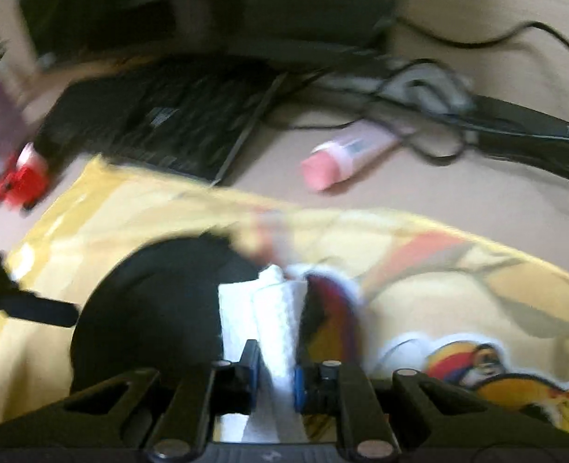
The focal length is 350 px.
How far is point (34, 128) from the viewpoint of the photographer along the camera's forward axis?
0.511 meters

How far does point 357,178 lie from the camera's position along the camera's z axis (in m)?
0.270

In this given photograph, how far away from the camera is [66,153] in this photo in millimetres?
392

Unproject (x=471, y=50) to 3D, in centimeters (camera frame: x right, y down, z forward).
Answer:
(18.9, -18.9, 28.0)

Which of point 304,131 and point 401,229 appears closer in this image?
point 401,229

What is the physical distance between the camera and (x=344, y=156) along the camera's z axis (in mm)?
248

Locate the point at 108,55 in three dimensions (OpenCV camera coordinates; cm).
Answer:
(-23.2, -24.3, 37.8)

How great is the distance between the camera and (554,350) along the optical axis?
0.495 feet

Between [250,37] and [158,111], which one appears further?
[158,111]

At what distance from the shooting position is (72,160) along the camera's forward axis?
0.389 m

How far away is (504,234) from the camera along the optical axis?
0.697 ft

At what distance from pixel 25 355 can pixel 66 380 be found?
6.1 cm

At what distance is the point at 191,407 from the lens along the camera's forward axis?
0.208 ft

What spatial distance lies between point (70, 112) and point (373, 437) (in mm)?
529

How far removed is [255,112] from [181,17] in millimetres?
122

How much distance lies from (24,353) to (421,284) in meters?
0.307

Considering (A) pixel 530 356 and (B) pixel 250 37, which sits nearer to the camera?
(A) pixel 530 356

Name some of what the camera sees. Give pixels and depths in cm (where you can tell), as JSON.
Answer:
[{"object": "black keyboard", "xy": [161, 115], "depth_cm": 32.4}, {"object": "folded white paper towel", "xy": [277, 320], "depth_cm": 11.7}, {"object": "container", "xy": [151, 320]}, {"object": "cloth", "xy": [434, 278], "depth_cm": 19.9}, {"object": "pink tube", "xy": [346, 152], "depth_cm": 24.9}]
